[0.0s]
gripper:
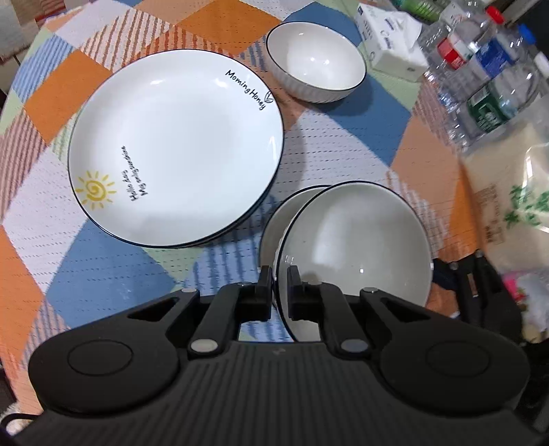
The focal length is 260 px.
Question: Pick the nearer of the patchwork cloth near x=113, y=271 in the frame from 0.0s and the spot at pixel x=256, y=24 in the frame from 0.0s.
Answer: patchwork cloth near x=113, y=271 in the frame from 0.0s

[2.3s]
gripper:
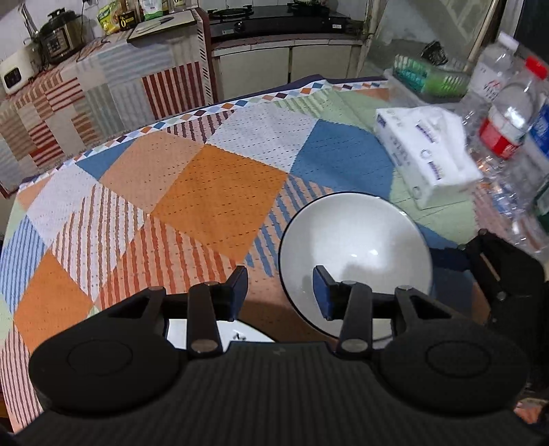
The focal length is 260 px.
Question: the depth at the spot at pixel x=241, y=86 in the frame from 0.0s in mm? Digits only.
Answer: 237

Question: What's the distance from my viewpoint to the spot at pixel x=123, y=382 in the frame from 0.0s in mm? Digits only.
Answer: 41

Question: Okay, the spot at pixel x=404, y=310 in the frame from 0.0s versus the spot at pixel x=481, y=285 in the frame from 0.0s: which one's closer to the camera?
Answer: spot at pixel x=404, y=310 in the frame from 0.0s

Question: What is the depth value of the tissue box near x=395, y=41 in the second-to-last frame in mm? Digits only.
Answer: 300

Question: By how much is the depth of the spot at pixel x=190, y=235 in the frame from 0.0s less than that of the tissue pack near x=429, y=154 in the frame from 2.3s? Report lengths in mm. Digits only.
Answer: 59

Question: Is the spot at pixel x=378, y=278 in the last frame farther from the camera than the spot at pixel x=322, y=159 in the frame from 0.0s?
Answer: No.

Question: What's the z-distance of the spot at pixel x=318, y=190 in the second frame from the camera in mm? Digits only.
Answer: 288

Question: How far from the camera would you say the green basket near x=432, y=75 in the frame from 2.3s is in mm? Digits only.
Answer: 283

